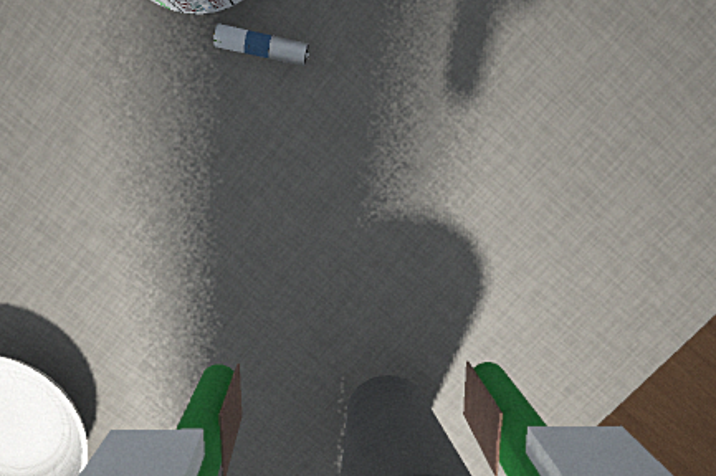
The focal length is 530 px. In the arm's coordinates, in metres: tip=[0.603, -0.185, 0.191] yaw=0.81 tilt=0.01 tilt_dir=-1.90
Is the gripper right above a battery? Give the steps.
Battery: pixel (260, 45)
Spot straight below the gripper: (341, 286)
Offset right in the image ≈ -0.037 m
Offset up in the image ≈ 0.122 m
Image right, in the arm's axes = (cos(yaw), sin(yaw)) = (cos(0.81), sin(0.81)) = (0.689, 0.724)
Image up, in the arm's axes = (-sin(yaw), cos(yaw)) = (-0.724, 0.689)
Move = offset right * image right + offset up * image up = -0.037 * (0.689, 0.724) + 0.122 * (-0.724, 0.689) = (-0.114, 0.057) m
New position = tip + move = (0.603, -0.185) + (-0.114, 0.057) = (0.489, -0.128) m
Distance to move = sqrt((-0.114)^2 + 0.057^2) = 0.127 m
Lined up (within 0.02 m)? 0.127 >= 0.02, so no
